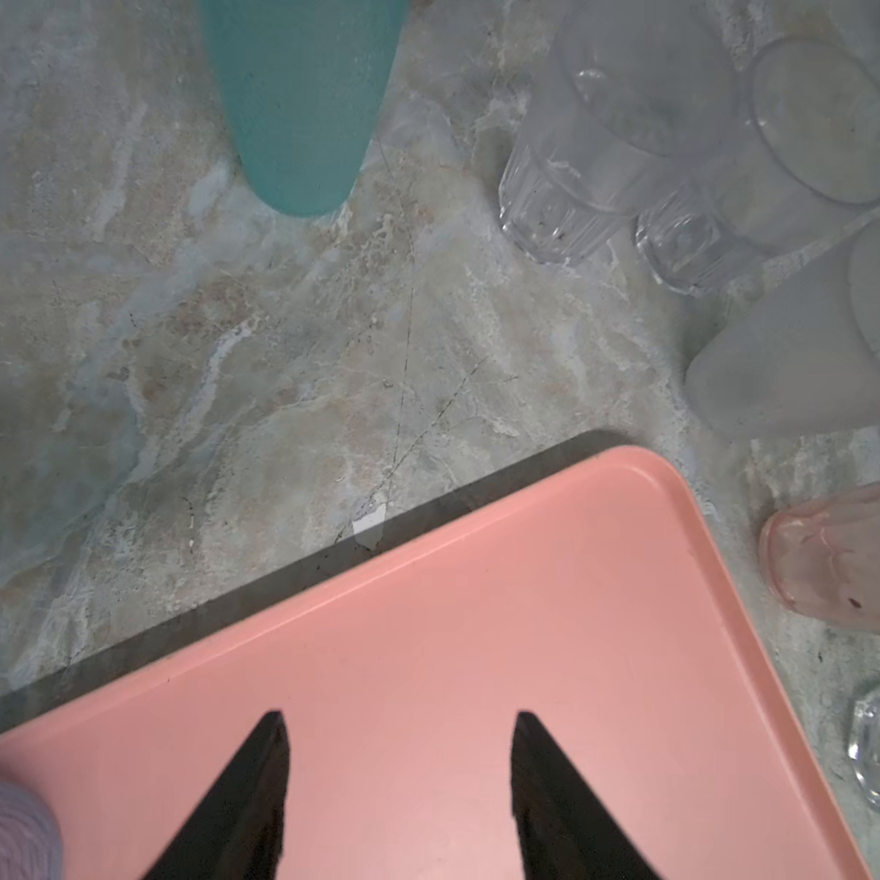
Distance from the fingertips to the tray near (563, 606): 16.8 cm.
